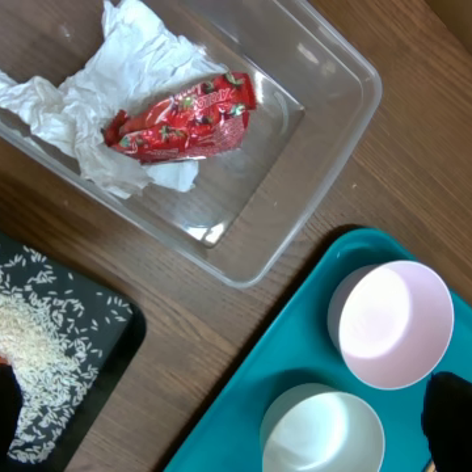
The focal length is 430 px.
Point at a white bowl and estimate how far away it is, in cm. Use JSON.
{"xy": [321, 433], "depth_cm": 40.8}
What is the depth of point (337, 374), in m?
0.430
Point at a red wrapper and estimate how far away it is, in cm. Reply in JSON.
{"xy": [190, 126], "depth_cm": 31.0}
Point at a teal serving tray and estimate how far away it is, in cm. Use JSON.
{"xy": [293, 358], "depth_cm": 41.6}
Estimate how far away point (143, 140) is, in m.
0.303
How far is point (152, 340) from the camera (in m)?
0.382
